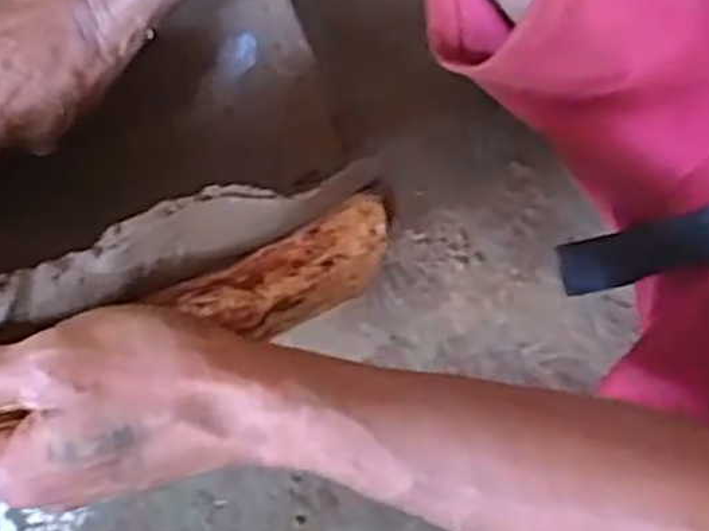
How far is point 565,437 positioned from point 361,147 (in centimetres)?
29.9

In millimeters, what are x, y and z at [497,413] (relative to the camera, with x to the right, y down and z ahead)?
(43, 47, 309)

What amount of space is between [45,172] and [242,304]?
232 millimetres

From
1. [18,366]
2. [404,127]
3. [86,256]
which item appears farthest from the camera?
[404,127]

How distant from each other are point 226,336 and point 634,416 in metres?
0.14

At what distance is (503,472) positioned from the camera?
0.970 feet

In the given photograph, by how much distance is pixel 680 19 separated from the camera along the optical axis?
443 millimetres

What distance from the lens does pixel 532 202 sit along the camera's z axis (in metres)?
0.57

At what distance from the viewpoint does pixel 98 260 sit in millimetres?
313

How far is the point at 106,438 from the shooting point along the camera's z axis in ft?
0.95

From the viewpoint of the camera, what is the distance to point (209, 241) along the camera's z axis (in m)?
0.33

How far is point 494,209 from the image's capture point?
0.57 meters

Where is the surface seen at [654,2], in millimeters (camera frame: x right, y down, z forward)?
(136, -125, 450)

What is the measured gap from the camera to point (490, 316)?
54.2 cm

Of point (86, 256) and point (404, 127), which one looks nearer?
point (86, 256)

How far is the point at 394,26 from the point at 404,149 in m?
0.09

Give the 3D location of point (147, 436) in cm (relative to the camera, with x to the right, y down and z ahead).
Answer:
(-6.9, 5.7, 29.6)

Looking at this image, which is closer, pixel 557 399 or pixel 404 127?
pixel 557 399

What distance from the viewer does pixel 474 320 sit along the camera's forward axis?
540 millimetres

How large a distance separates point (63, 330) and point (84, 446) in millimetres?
39

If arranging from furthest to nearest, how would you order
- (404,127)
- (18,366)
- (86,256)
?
1. (404,127)
2. (86,256)
3. (18,366)

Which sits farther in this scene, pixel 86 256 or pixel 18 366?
pixel 86 256

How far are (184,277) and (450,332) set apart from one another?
0.23 meters
